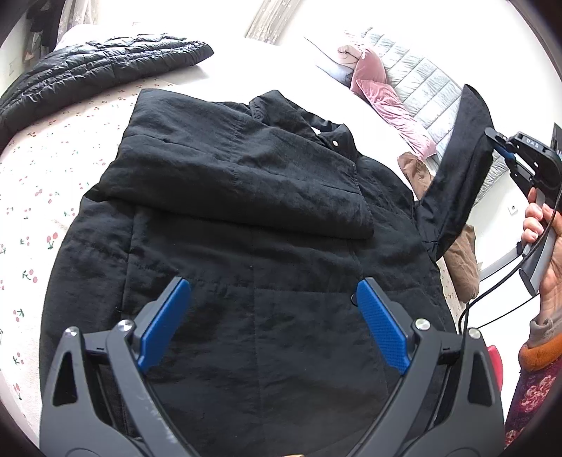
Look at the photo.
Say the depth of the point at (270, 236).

It's 9.0 in away.

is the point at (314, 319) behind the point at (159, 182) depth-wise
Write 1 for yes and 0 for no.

1

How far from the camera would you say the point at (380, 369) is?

It's 7.3 in away.

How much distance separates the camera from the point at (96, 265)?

4.5 in or so.

